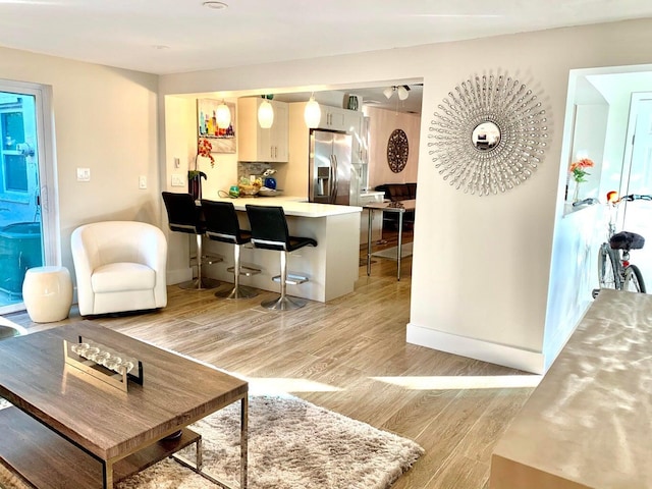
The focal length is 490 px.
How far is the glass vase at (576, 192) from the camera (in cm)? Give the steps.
Edges: (577, 181), (575, 202)
True span ~ 20.8 cm
Span in pixels = sqrt((577 - 575)**2 + (202 - 181)**2) = 21 px
Distance = focal length * true span / span in pixels = 490 * 20.8 / 21 = 485.3 cm
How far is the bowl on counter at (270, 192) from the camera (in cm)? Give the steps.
Edges: (258, 190), (282, 194)
True span ~ 31.8 cm
Span in pixels = sqrt((282 - 258)**2 + (194 - 190)**2) = 24 px
Distance = focal length * true span / span in pixels = 490 * 31.8 / 24 = 649.2 cm
